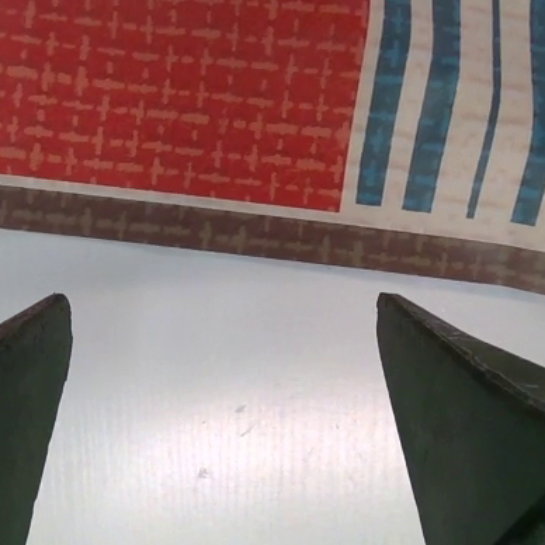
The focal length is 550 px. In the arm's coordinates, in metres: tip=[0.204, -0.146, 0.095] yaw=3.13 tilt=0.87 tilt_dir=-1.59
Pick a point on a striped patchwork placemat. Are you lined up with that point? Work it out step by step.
Striped patchwork placemat: at (427, 90)
Spot straight below the gripper: (223, 286)
Offset right in the picture ≈ 0.086 m
Offset up in the picture ≈ 0.082 m
Picture right, in the arm's axes = (cos(yaw), sin(yaw)) = (cos(3.13), sin(3.13)) = (-1.000, 0.012)
Picture up, in the arm's axes = (-sin(yaw), cos(yaw)) = (-0.012, -1.000)
Move = offset right × picture right + offset up × picture up = 0.086 × (-1.000, 0.012) + 0.082 × (-0.012, -1.000) = (-0.087, -0.081) m
Target = tip + move = (0.204, -0.146) + (-0.087, -0.081) = (0.117, -0.227) m
Distance to move = √((-0.087)² + (-0.081)²) = 0.119 m
Lined up (within 0.02 m)? 0.119 ≥ 0.02, so no
